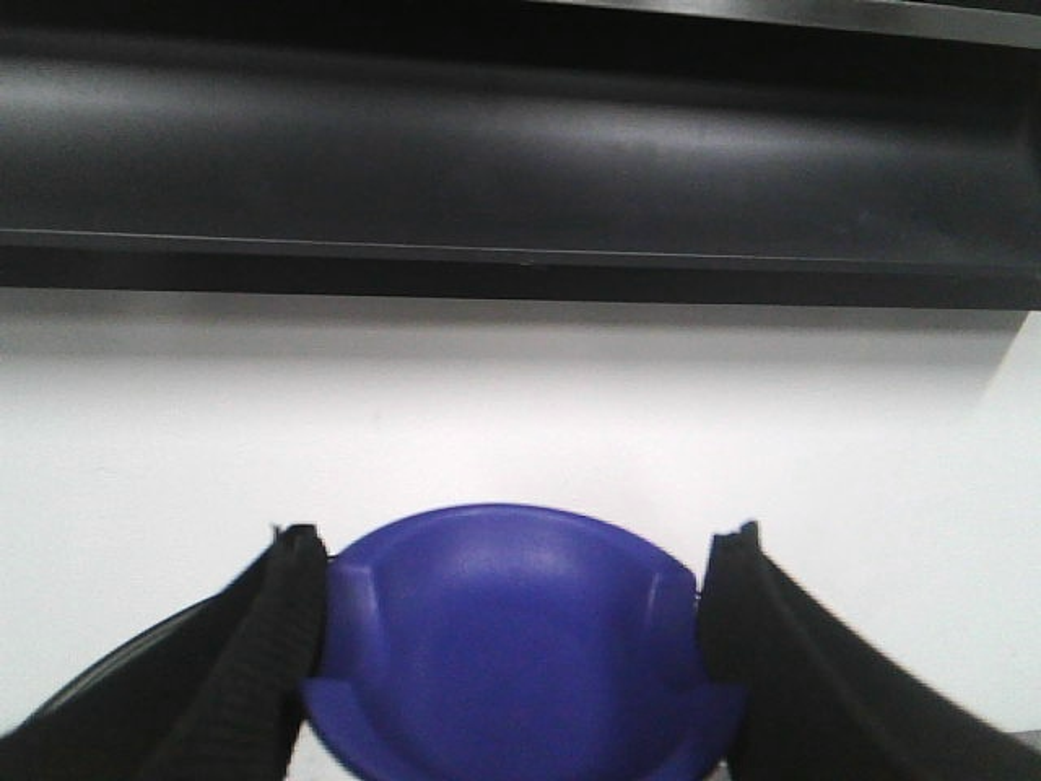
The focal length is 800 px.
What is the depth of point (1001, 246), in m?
0.398
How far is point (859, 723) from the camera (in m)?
0.072
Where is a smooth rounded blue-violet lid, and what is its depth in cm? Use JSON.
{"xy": [511, 643], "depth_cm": 11.9}
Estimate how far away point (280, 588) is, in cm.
9.2
